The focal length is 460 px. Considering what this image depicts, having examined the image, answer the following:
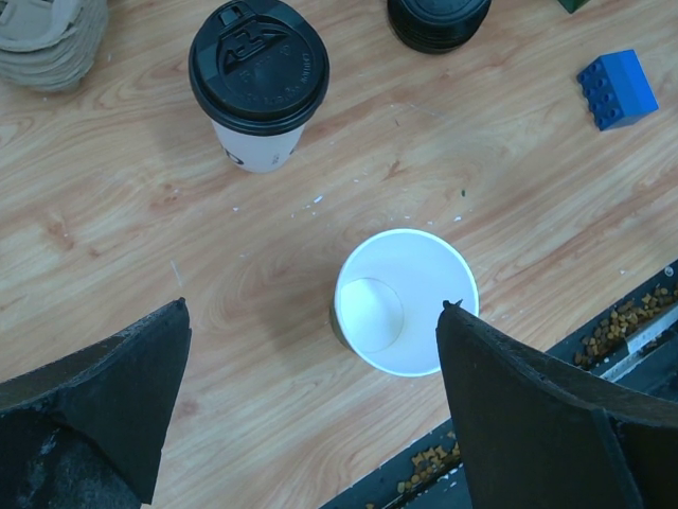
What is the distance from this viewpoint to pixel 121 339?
104 millimetres

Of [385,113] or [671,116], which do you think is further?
[671,116]

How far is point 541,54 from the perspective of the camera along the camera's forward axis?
468mm

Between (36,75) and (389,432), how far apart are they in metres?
0.374

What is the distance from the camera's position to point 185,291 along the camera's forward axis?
358 millimetres

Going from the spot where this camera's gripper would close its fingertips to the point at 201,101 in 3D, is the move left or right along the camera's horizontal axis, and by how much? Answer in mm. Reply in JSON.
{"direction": "left", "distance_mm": 77}

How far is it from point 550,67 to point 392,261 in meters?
0.294

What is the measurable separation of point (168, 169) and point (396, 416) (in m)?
0.275

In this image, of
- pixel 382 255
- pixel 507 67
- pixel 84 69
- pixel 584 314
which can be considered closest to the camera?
pixel 382 255

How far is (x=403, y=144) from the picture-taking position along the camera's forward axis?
41.9 centimetres

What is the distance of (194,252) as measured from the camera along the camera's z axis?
1.199 feet

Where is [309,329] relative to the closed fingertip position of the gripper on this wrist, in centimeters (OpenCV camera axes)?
(-1.5, 4.1, 22.0)

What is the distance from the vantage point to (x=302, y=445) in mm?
350

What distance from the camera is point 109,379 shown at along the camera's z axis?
88 mm

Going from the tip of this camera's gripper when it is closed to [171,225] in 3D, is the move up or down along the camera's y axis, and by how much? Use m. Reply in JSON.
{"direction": "up", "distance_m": 0.043}

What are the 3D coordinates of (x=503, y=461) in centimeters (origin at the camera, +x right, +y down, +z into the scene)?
(3.5, 4.5, 10.0)

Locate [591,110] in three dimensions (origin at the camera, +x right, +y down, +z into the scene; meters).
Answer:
(0.248, -0.141, 0.461)

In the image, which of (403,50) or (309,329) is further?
(403,50)

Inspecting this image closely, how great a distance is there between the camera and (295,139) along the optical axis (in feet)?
1.106

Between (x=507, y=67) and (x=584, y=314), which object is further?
(x=507, y=67)

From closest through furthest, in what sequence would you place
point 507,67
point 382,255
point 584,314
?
point 382,255
point 584,314
point 507,67

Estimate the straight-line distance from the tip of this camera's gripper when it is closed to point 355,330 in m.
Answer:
0.226

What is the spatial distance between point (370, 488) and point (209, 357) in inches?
6.54

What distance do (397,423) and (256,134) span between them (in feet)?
0.806

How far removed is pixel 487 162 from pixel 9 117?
16.34 inches

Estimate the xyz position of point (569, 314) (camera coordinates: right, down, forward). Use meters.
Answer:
(0.204, 0.053, 0.414)

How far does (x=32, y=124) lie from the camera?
1.192 feet
